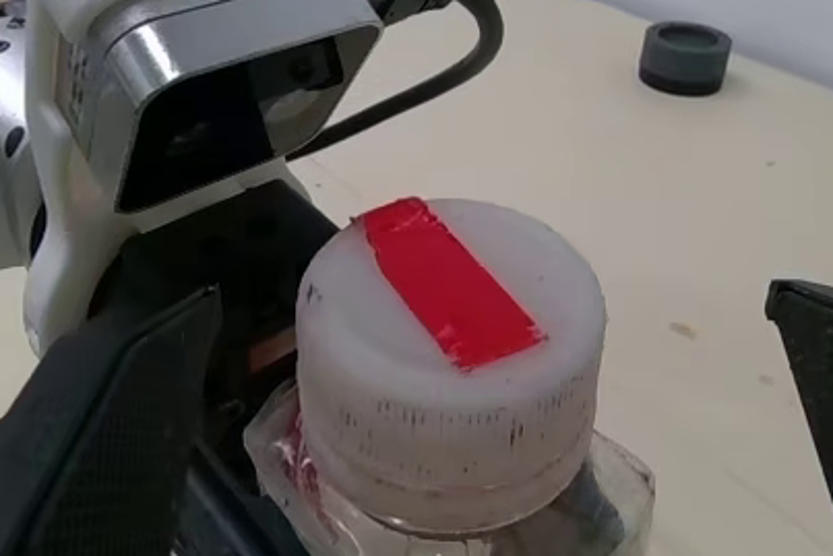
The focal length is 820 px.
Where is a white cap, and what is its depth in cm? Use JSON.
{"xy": [437, 449], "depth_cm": 9.5}
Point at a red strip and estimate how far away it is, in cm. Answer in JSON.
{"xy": [478, 325], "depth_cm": 10.0}
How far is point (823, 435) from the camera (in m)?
0.092
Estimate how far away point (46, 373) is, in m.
0.074
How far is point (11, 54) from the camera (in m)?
0.200
